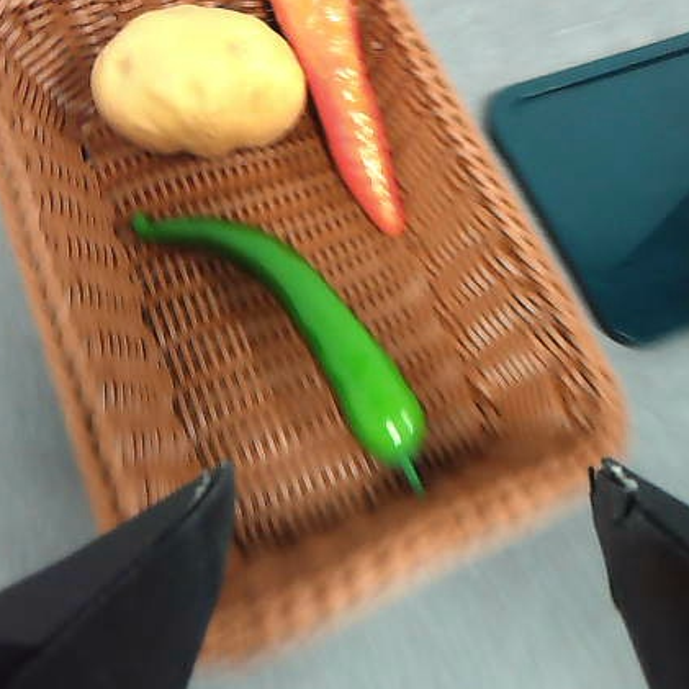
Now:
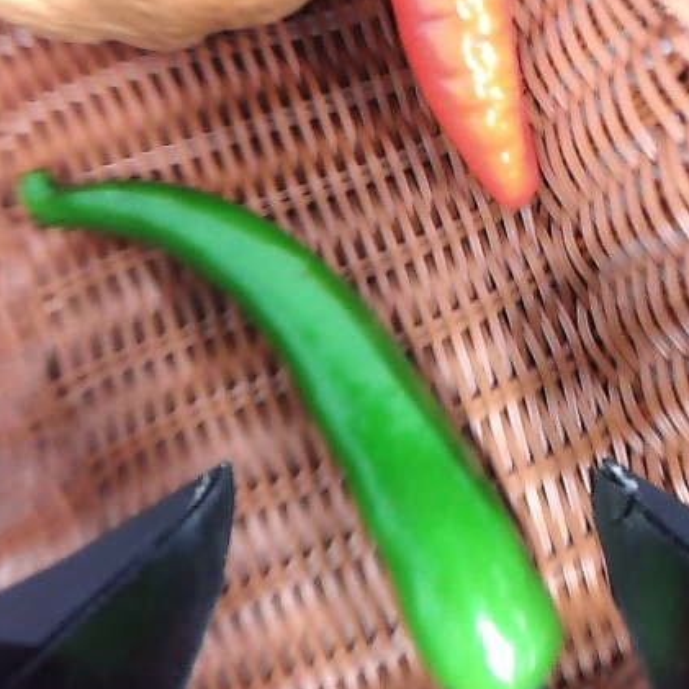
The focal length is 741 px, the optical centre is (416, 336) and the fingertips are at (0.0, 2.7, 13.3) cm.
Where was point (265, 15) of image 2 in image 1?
[263, 141]
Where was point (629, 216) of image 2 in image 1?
[447, 233]
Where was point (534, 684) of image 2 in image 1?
[413, 451]
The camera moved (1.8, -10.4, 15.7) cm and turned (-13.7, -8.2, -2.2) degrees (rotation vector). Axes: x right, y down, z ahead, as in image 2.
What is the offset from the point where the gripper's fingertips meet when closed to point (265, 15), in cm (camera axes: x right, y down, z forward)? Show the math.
Match in image 1: (263, 141)
Lens distortion: small
Without the rotation = (263, 141) rotated by (13.7, 8.2, 2.2) degrees = (374, -64)
Disparity in x = 374 − 265 = 109 px
Pixels from centre = 374 − 416 = -42 px
Depth = (focal length × move right − pixels from centre × move ahead) ÷ disparity = (741 × 1.8 − (-42) × 15.7) ÷ 109 = (1333.8 − (-659.4)) ÷ 109 = 1993.2 ÷ 109 = 18.3 cm
Right of the camera = (x − centre x) × depth ÷ focal length = (265 − 416) × 18.3 ÷ 741 = -3.7 cm
Down from the camera = (y − centre y) × depth ÷ focal length = (15 − 336) × 18.3 ÷ 741 = -7.9 cm
From the fingertips = (right, down, depth) − fingertips = (-3.7, -7.9, 18.3) − (0.0, 2.7, 13.3) = (-3.7, -10.6, 5.0) cm
Between the fingers? no
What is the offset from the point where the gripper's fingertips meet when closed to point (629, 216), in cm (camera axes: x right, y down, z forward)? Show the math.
Match in image 1: (447, 233)
Lens distortion: small
Without the rotation = (447, 233) rotated by (13.7, 8.2, 2.2) degrees = (569, 42)
Disparity in y = 42 − 216 = -174 px
Pixels from centre = 42 − 336 = -294 px
Depth = (focal length × move down − pixels from centre × move ahead) ÷ disparity = (741 × (-10.4) − (-294) × 15.7) ÷ (-174) = (-7706.4 − (-4615.8)) ÷ (-174) = -3090.6 ÷ (-174) = 17.8 cm
Right of the camera = (x − centre x) × depth ÷ focal length = (629 − 416) × 17.8 ÷ 741 = 5.1 cm
Down from the camera = (y − centre y) × depth ÷ focal length = (216 − 336) × 17.8 ÷ 741 = -2.9 cm
From the fingertips = (right, down, depth) − fingertips = (5.1, -2.9, 17.8) − (0.0, 2.7, 13.3) = (5.1, -5.6, 4.5) cm
Between the fingers? no
